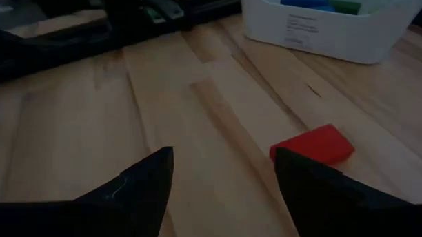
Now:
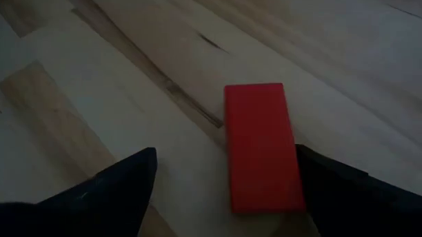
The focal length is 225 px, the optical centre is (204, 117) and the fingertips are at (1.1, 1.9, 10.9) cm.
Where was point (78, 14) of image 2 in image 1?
[235, 58]
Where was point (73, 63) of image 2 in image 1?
[230, 84]
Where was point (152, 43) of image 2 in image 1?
[278, 83]
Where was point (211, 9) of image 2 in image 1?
[316, 72]
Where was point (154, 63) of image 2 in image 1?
[278, 94]
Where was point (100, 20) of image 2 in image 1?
[247, 64]
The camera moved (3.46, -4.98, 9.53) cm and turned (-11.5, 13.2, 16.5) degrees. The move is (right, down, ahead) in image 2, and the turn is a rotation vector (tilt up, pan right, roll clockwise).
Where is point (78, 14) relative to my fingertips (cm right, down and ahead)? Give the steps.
Same point in image 1: (235, 58)
Lens distortion: small
Corrected for the turn = (235, 58) rotated by (11.5, -13.2, -16.5) degrees = (157, 7)
Disparity in x = 157 - 78 = 79 px
Pixels from centre = 157 - 204 = -47 px
Depth = (focal length * move right - pixels from centre * move ahead) / disparity = (225 * 3.46 - (-47) * 9.53) / 79 = (778.5 - (-447.91)) / 79 = 1226.41 / 79 = 15.5 cm
Right of the camera ≈ -8.7 cm
Down from the camera ≈ -7.3 cm
Offset = (right, down, depth) - fingertips = (-8.7, -7.3, 15.5) - (1.1, 1.9, 10.9) = (-9.8, -9.2, 4.6) cm
Is that point where the fingertips would close? no
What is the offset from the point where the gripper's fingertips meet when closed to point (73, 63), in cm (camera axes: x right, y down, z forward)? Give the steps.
Same point in image 1: (230, 84)
Lens distortion: small
Corrected for the turn = (230, 84) rotated by (11.5, -13.2, -16.5) degrees = (161, 37)
Disparity in x = 161 - 73 = 88 px
Pixels from centre = 161 - 204 = -43 px
Depth = (focal length * move right - pixels from centre * move ahead) / disparity = (225 * 3.46 - (-43) * 9.53) / 88 = (778.5 - (-409.79)) / 88 = 1188.29 / 88 = 13.5 cm
Right of the camera ≈ -8.0 cm
Down from the camera ≈ -3.3 cm
Offset = (right, down, depth) - fingertips = (-8.0, -3.3, 13.5) - (1.1, 1.9, 10.9) = (-9.1, -5.2, 2.6) cm
Is that point where the fingertips would close? no
